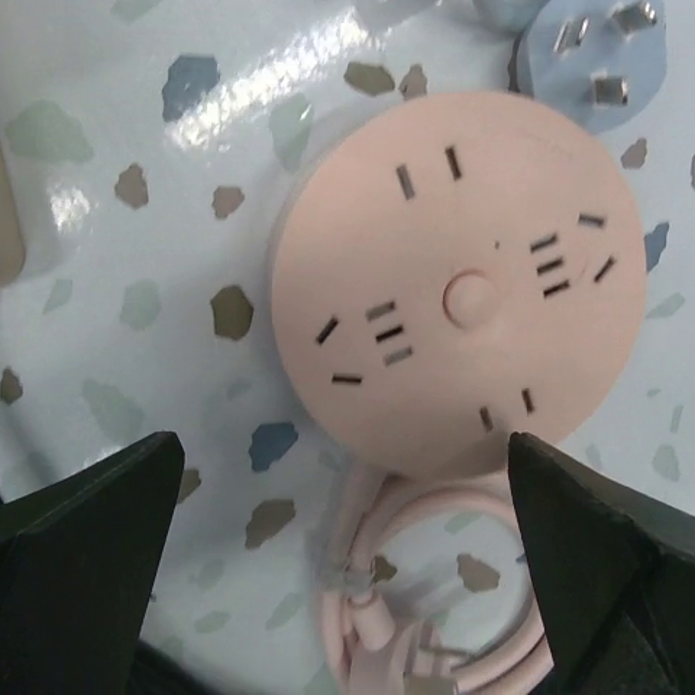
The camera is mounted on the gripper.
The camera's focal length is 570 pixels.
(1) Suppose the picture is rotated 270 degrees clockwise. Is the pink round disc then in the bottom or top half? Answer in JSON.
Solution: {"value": "top"}
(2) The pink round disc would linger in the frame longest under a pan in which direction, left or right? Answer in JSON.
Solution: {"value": "right"}
